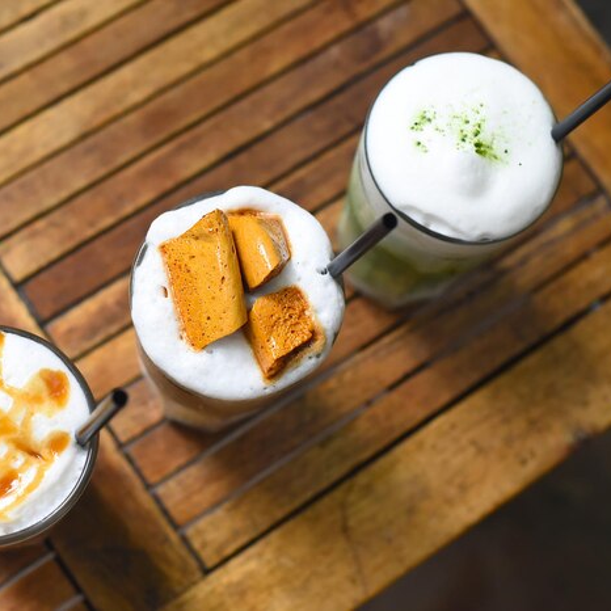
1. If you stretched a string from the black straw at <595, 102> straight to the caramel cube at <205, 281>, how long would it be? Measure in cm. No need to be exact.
About 17 cm
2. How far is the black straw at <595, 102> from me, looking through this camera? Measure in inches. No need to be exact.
About 23 in
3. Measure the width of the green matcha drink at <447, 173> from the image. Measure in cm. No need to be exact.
About 8 cm
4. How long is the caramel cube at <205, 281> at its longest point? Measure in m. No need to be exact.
About 0.05 m
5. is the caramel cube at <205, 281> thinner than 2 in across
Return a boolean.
True
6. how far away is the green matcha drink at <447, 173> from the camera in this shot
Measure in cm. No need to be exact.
About 58 cm
